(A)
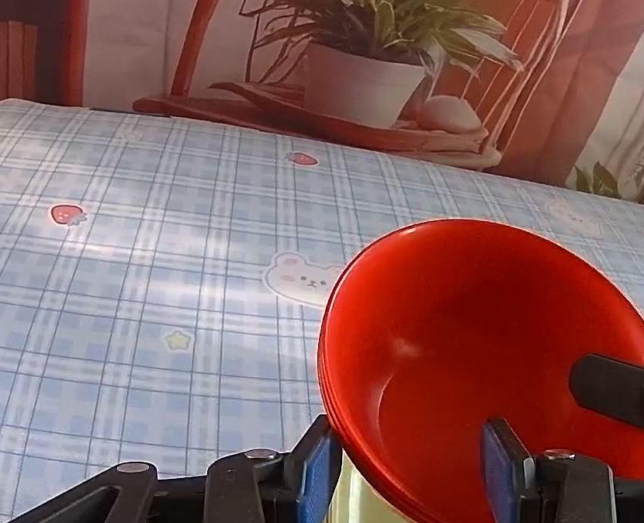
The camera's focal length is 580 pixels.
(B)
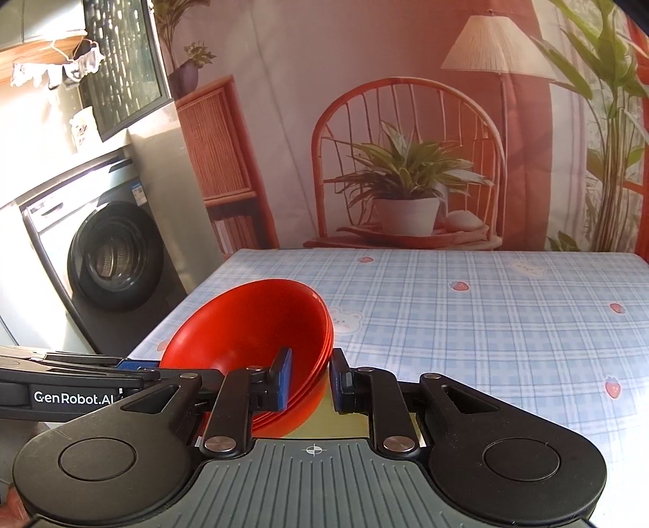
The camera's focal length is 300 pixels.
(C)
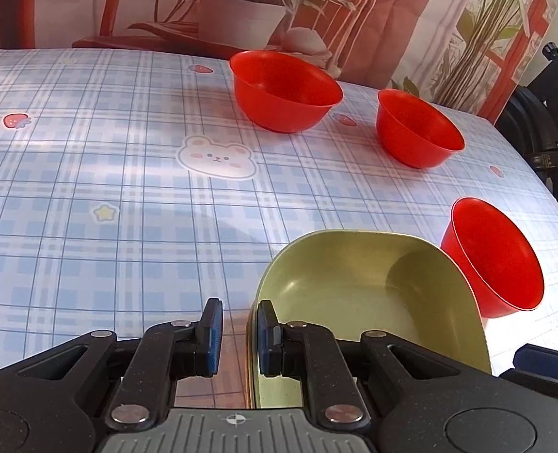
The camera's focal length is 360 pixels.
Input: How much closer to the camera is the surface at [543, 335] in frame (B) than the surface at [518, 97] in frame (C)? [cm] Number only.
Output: 53.5
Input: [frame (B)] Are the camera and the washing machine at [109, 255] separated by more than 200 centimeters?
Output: no
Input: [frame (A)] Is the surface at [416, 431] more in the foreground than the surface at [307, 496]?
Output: no
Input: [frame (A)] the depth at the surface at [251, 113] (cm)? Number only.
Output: 66.8
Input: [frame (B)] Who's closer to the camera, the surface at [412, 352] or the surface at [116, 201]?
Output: surface at [412, 352]
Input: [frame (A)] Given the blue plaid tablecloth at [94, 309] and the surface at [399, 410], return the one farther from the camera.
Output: blue plaid tablecloth at [94, 309]
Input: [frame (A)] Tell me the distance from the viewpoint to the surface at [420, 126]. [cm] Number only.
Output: 70.0
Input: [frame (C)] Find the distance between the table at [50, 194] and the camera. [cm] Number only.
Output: 22.1
